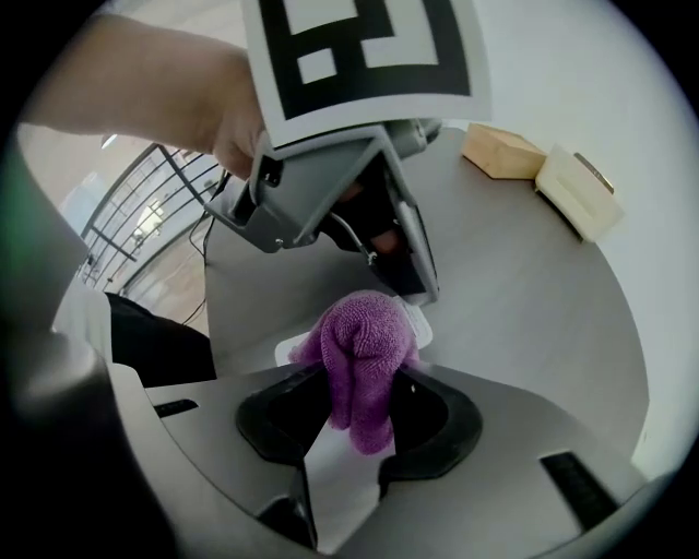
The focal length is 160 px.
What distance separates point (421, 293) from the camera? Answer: Approx. 12.7 cm
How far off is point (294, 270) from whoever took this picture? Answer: Approx. 18.8 cm
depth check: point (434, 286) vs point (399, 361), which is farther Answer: Point (434, 286)
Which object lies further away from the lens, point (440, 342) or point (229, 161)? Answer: Point (440, 342)
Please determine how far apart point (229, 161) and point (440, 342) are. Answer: Approx. 23.1 cm
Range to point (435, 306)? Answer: Approx. 15.9 cm
